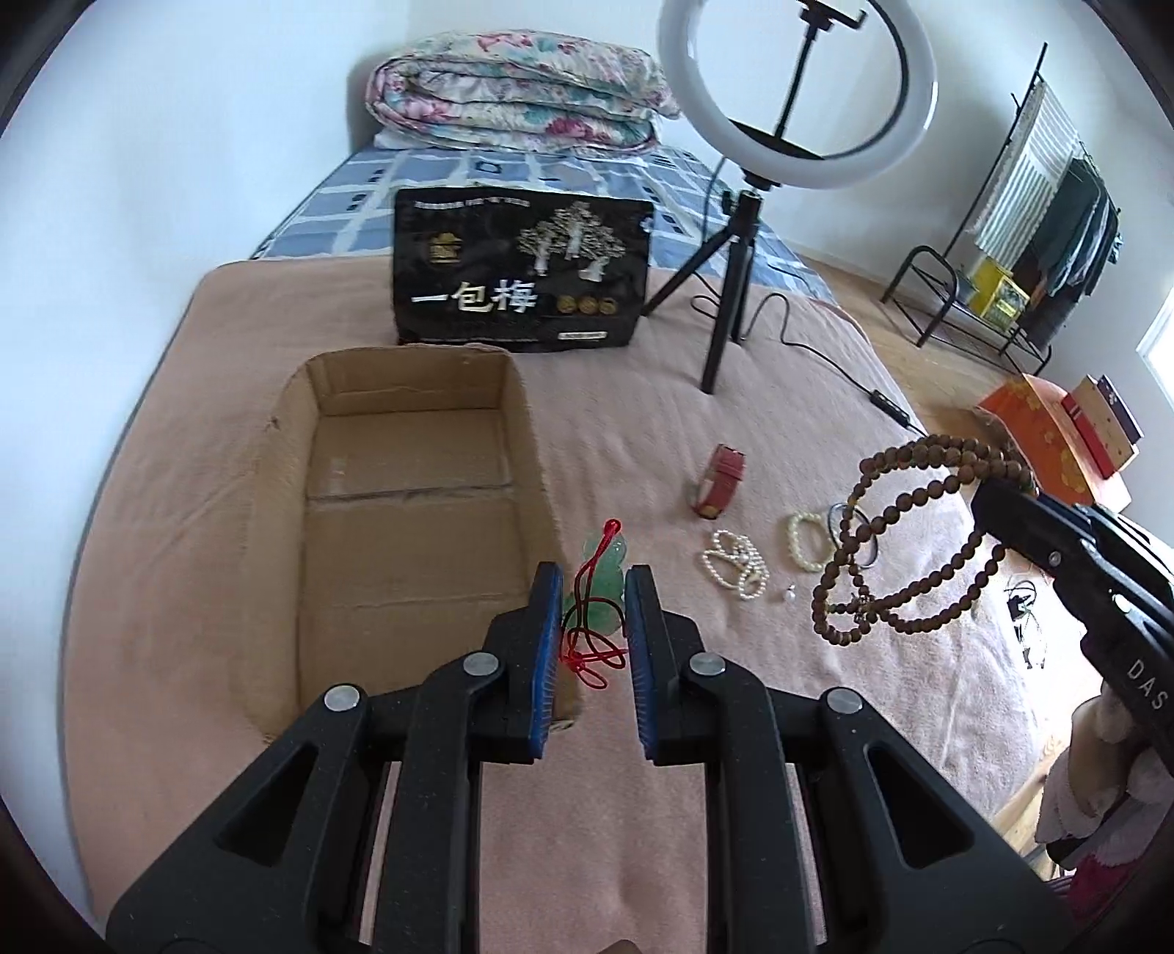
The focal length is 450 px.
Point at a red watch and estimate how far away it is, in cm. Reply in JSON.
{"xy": [723, 481], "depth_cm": 31.9}
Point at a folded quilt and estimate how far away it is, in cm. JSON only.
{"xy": [519, 100], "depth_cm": 79.1}
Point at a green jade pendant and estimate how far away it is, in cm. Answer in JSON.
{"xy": [603, 580], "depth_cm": 12.1}
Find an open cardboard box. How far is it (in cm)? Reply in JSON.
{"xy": [309, 470], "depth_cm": 29.0}
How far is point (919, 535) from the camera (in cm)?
39.4
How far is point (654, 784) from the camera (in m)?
0.223
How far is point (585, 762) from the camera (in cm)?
22.7
